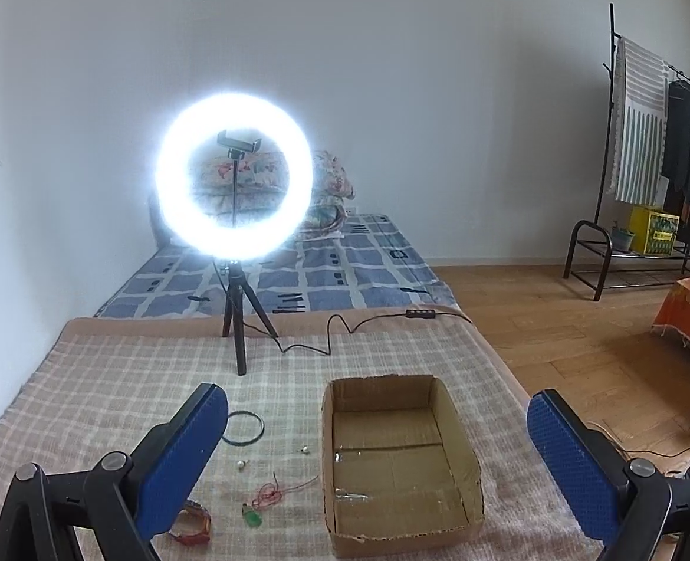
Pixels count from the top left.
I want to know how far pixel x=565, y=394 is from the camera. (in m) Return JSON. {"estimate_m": 0.990}
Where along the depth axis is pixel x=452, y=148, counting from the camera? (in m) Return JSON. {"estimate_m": 1.785}
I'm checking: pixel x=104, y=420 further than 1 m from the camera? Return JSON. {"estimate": false}
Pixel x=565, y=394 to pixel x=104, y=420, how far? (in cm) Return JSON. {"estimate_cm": 124.5}
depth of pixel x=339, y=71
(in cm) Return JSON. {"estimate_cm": 159.2}
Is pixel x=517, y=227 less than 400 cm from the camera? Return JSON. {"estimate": true}
